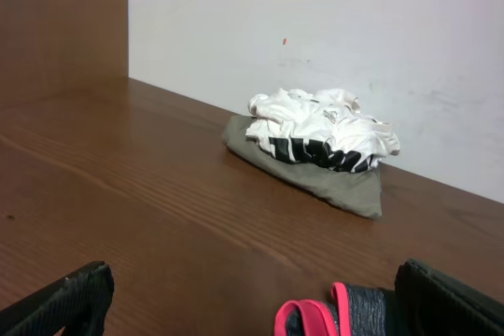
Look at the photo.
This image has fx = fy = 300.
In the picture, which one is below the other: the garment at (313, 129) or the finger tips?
In the picture, the finger tips are below the garment at (313, 129).
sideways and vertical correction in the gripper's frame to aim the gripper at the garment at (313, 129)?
Shift 82 mm right and 69 mm down.
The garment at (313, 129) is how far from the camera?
435 mm, roughly.
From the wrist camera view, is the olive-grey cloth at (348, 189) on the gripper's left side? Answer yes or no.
no
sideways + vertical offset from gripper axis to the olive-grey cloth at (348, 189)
You'd move 131 mm right and 143 mm down.
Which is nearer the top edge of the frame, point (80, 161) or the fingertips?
Point (80, 161) is closer to the top edge than the fingertips.
